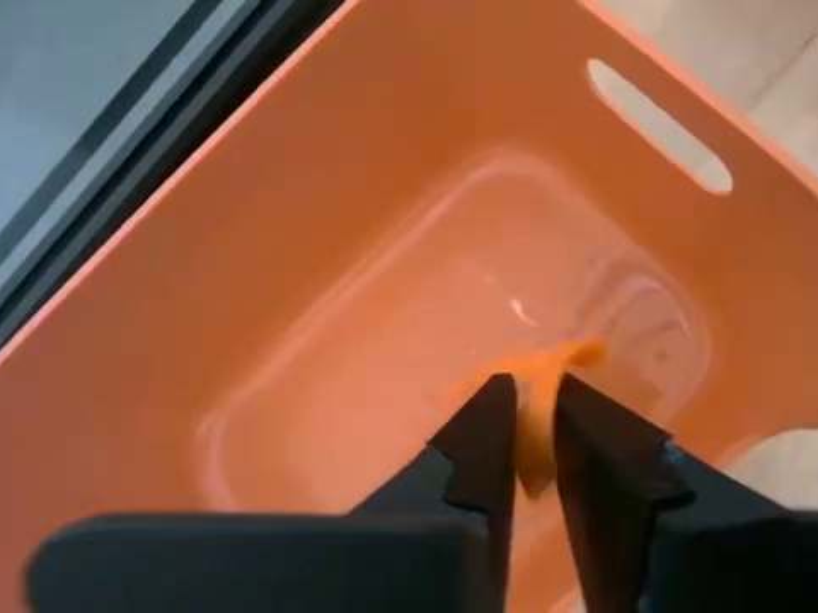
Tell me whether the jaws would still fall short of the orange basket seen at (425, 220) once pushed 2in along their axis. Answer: Yes.
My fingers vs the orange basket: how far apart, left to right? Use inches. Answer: Left 1.2in.
